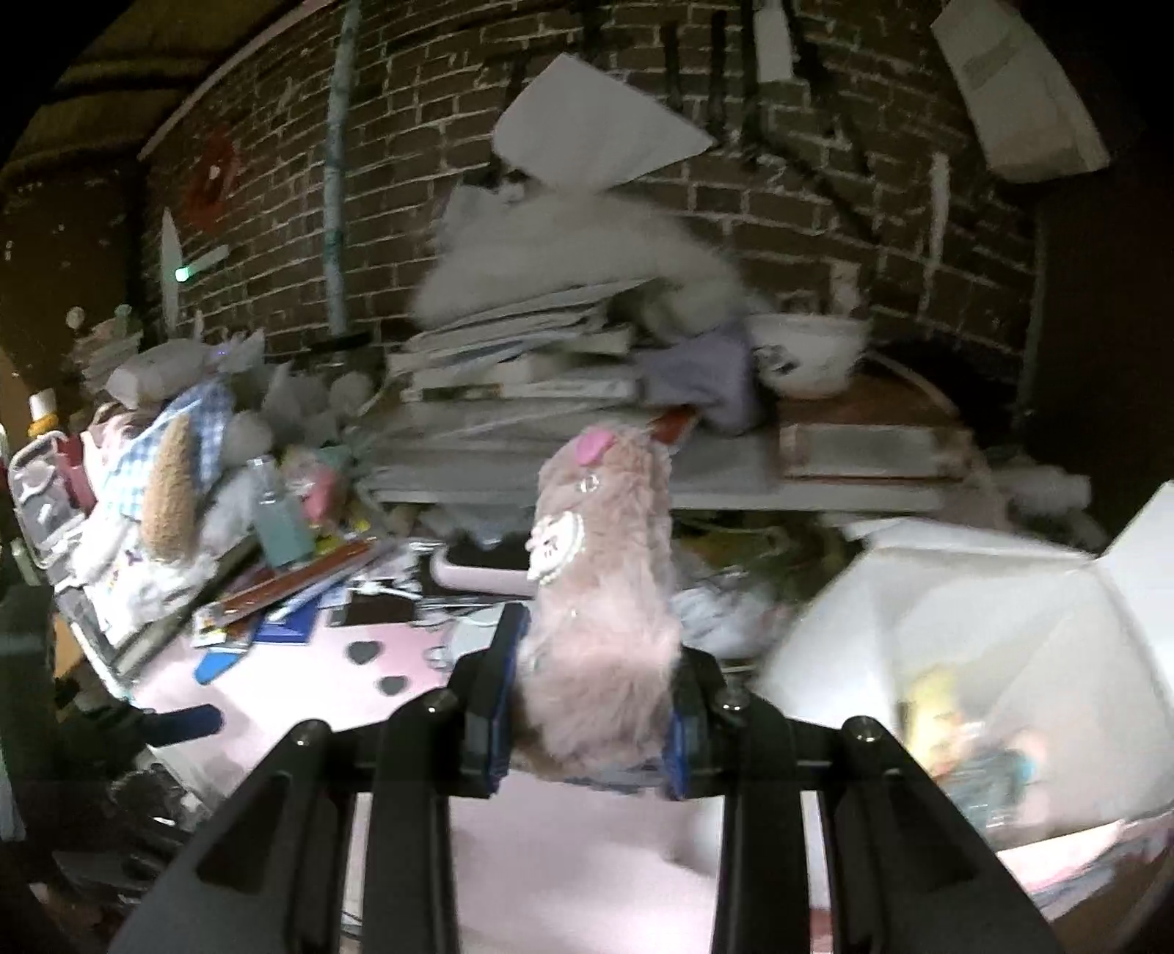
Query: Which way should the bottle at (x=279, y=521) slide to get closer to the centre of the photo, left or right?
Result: Right.
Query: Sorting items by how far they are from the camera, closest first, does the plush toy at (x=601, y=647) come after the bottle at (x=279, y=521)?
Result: No.
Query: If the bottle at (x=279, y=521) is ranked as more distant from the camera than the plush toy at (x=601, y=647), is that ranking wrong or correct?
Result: Correct.
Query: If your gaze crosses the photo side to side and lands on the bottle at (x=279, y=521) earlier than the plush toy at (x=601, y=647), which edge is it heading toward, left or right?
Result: Right.
